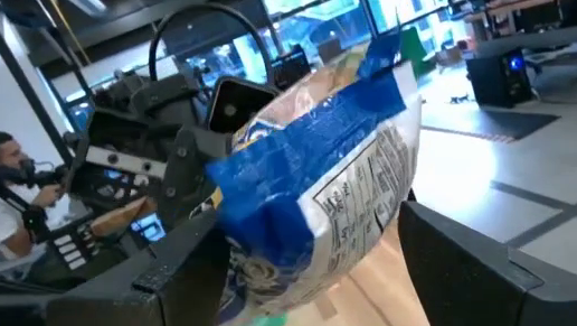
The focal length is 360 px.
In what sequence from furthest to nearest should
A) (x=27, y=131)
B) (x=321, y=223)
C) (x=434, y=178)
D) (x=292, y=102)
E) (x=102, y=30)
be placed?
(x=102, y=30) > (x=27, y=131) > (x=434, y=178) > (x=292, y=102) > (x=321, y=223)

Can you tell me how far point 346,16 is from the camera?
14.497 ft

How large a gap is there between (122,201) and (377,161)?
0.186m

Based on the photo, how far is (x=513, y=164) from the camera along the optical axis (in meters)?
2.312

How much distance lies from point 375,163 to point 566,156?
2621 millimetres

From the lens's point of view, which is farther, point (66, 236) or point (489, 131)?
point (489, 131)

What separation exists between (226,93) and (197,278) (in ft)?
0.649

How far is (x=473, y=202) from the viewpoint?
2.109 meters

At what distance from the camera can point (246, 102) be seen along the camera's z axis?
260 mm

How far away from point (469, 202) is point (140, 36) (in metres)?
3.838

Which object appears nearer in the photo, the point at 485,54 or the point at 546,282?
the point at 546,282

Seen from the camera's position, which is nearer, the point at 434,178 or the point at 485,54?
the point at 434,178

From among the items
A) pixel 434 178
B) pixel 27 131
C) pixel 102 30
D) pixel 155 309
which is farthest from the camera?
pixel 102 30

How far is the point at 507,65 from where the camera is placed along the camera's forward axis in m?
3.068

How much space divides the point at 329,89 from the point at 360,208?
0.112 feet

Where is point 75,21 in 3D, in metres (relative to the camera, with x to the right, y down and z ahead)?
(-2.364, -1.563, 4.007)

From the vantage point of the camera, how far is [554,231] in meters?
1.639

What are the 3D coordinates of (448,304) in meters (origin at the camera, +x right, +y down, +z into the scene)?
(0.036, 0.032, 0.082)

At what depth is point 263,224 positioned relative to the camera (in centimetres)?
8.5

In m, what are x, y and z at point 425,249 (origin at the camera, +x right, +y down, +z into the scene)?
(0.034, 0.022, 0.091)

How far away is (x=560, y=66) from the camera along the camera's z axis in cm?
324.9

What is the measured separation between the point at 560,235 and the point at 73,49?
461.7 cm

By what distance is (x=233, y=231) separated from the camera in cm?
8.8
